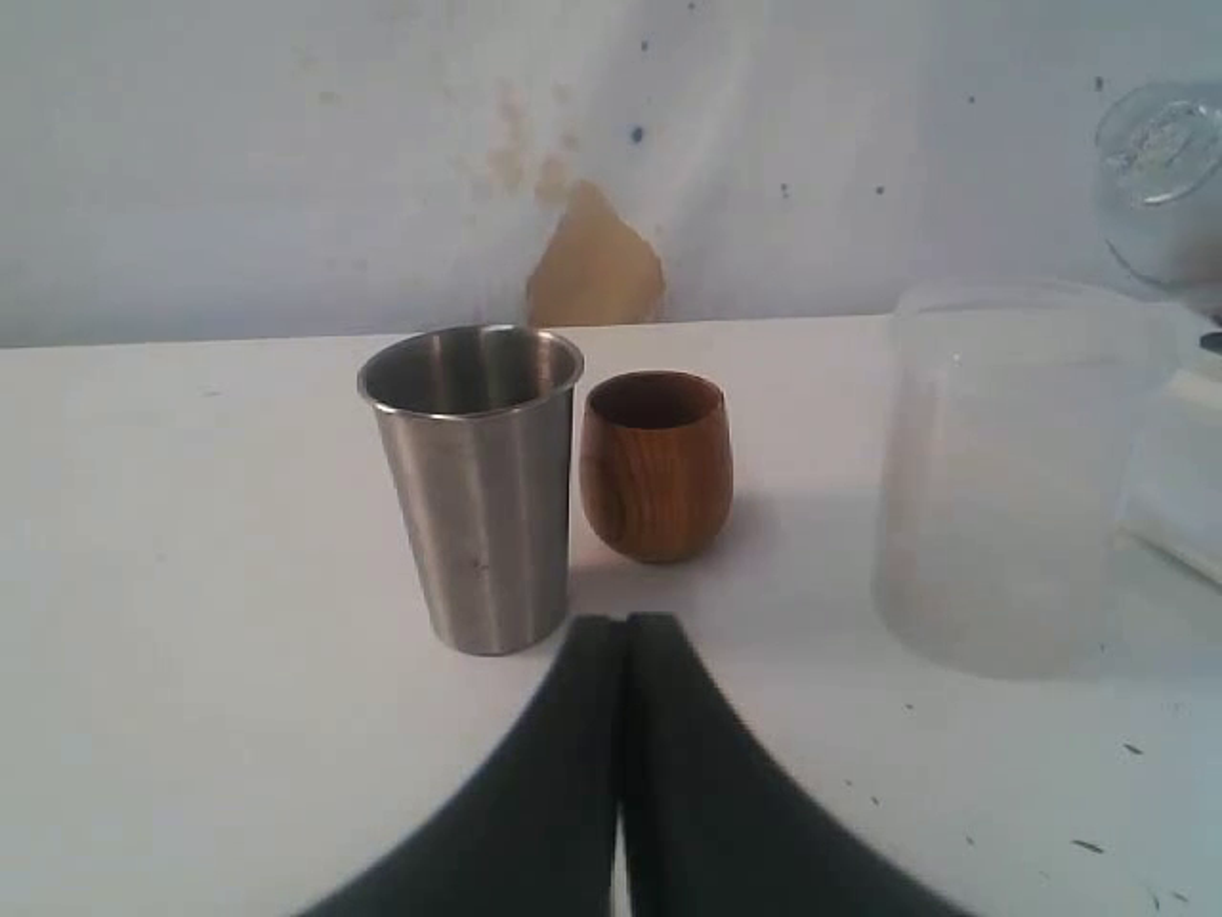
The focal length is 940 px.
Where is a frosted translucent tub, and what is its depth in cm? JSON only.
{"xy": [1001, 478], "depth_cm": 33.3}
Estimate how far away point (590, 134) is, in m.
0.683
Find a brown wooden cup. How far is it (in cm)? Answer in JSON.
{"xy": [655, 463], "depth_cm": 42.8}
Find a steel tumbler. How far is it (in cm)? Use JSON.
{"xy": [478, 490], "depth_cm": 35.0}
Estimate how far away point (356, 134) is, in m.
0.677
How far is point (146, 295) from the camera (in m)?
0.738
